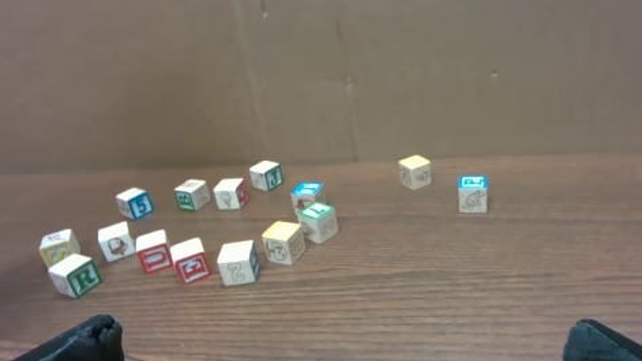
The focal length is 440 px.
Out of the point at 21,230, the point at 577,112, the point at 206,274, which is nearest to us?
the point at 206,274

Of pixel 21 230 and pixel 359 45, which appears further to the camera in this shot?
pixel 21 230

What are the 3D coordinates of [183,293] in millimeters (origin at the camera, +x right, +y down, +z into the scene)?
(-131, 108, 434)

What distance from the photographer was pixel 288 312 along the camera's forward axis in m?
0.382

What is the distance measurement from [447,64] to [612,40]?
194mm

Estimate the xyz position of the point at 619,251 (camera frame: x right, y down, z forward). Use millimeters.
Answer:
(268, 64, 375)

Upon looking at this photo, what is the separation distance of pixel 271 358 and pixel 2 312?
11.83 inches

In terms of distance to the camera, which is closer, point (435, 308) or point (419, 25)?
point (435, 308)

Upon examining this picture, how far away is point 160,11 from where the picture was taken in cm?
65.3

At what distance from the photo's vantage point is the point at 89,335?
8.6 centimetres

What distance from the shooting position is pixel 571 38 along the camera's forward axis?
0.506 m

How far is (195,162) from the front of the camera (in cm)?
75.9

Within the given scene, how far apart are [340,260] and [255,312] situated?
0.096 meters

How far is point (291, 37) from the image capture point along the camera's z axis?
23.93 inches

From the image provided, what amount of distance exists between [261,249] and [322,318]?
0.438 ft

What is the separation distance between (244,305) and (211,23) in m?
0.416

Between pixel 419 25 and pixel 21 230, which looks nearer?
pixel 419 25

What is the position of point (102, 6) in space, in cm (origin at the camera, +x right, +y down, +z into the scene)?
(-32.4, -26.1, 68.2)

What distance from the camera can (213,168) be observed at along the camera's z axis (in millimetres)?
737

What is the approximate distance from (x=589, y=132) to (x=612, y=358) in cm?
56.6

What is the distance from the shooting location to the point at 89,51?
2.394 ft

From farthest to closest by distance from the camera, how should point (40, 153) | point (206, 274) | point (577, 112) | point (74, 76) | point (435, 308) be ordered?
point (40, 153) > point (74, 76) > point (577, 112) > point (206, 274) > point (435, 308)

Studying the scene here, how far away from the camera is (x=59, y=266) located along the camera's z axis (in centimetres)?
45.9
